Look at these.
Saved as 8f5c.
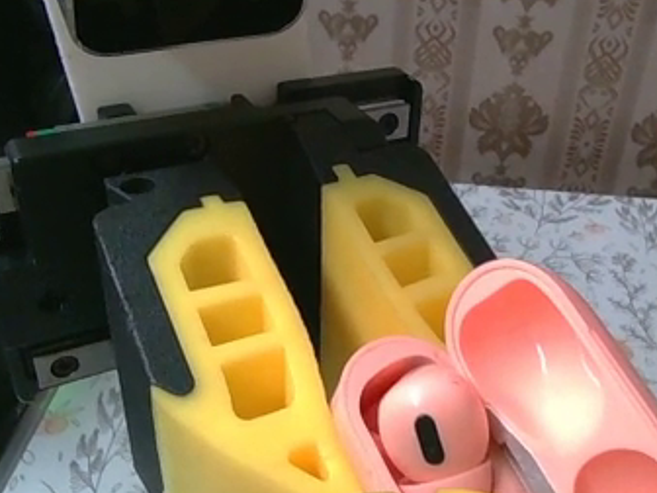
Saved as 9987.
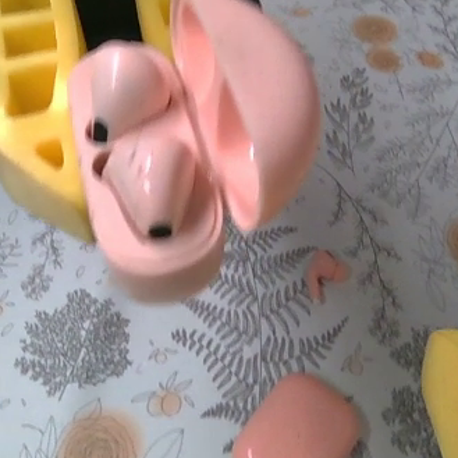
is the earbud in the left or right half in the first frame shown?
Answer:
right
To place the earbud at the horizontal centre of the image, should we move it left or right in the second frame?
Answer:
right
